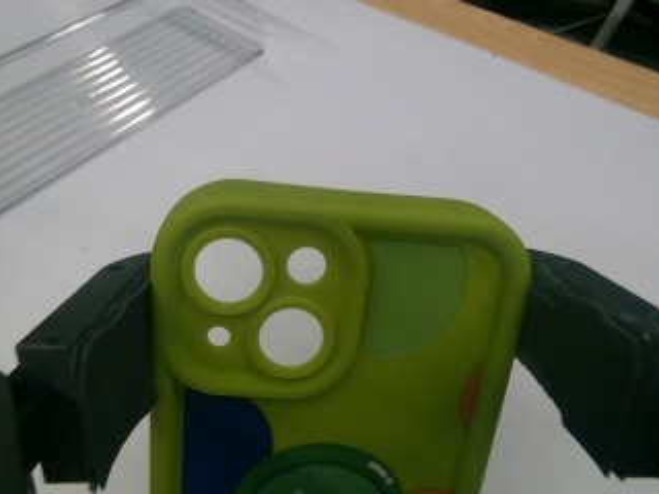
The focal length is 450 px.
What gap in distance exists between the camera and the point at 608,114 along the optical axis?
313 millimetres

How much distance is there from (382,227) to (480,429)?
46 mm

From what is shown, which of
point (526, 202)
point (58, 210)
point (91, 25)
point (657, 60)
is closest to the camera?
point (58, 210)

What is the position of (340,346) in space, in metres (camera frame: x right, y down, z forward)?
(0.002, 0.019, 0.085)

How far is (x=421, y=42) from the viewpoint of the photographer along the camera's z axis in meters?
0.348

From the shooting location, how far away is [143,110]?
280 millimetres

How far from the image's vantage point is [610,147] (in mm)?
294

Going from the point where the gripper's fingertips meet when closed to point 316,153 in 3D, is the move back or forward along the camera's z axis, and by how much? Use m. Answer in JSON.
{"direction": "forward", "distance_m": 0.157}

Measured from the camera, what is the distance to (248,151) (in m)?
0.266

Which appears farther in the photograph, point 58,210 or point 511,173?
point 511,173

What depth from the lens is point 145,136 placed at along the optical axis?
0.267 meters

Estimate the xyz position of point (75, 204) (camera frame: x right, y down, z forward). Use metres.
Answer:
(-0.138, -0.023, 0.234)

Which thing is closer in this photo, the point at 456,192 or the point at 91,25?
the point at 456,192

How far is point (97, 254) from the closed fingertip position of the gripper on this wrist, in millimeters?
158

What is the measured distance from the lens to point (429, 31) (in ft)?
1.170

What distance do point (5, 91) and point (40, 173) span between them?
0.282 feet

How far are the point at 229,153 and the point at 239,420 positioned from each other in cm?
20.3

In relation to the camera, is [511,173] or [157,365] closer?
[157,365]

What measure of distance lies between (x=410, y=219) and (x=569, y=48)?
15.68 inches

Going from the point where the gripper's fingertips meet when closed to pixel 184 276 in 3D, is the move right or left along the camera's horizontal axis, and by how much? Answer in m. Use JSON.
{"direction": "left", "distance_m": 0.027}

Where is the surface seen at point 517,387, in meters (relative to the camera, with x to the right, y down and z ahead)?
(0.081, 0.061, 0.198)

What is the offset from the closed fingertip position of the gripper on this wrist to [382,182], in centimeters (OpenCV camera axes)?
(2.9, -4.4, 14.8)

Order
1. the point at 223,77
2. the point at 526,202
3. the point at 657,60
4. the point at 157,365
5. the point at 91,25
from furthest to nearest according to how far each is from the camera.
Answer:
the point at 657,60 > the point at 91,25 > the point at 223,77 > the point at 526,202 > the point at 157,365

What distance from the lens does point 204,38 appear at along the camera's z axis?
329 mm

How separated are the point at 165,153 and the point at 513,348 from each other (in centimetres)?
23.0

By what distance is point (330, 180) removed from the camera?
259 mm

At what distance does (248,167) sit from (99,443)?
0.695 ft
